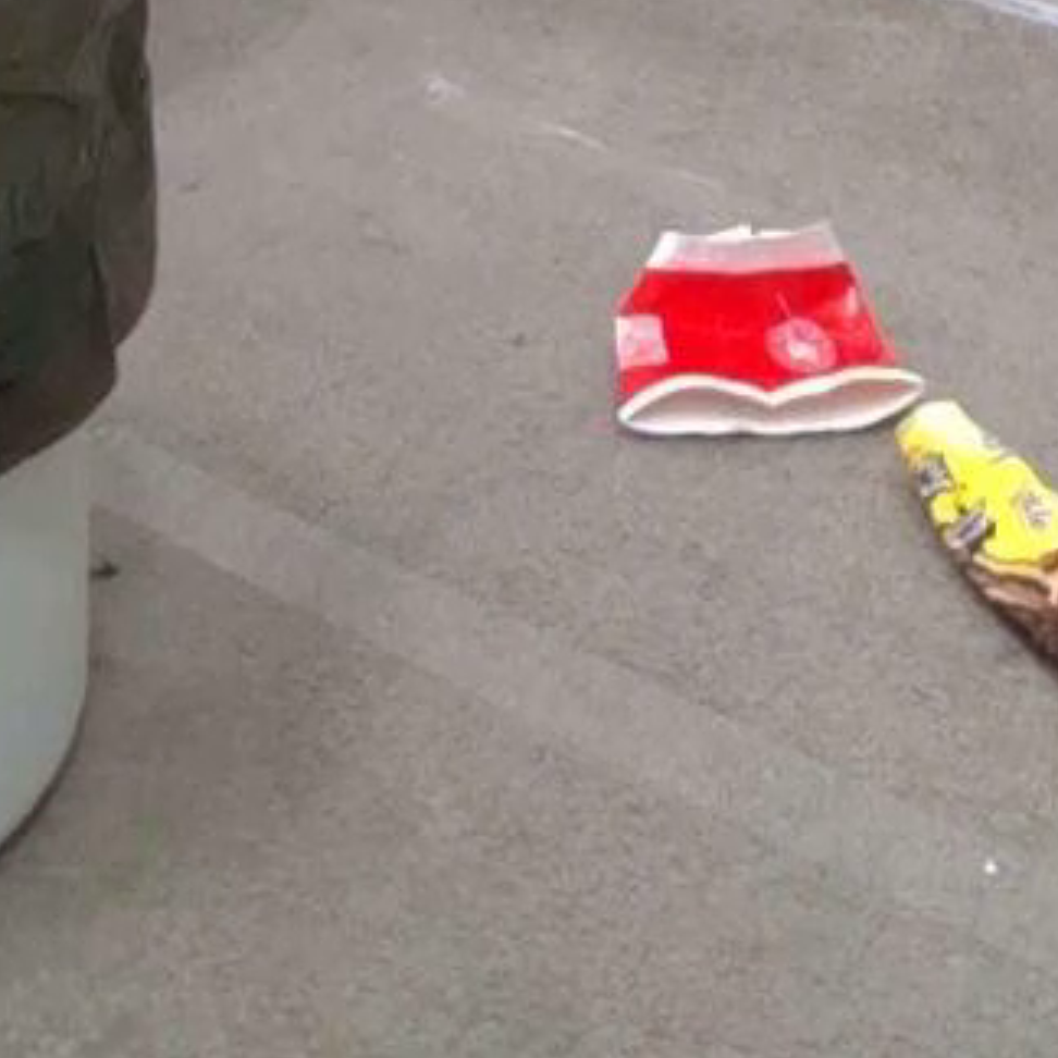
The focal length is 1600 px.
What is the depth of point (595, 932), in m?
0.606
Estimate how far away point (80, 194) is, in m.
0.545
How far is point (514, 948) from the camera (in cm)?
59.8
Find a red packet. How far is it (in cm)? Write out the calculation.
Position in the image: (742, 321)
Opposite edges: (615, 329), (876, 329)
Apparent size = 876 - 615 = 261 px
True size ≈ 15.0 cm
Depth = focal length · true size / apparent size = 1600 · 15.0 / 261 = 92.0 cm
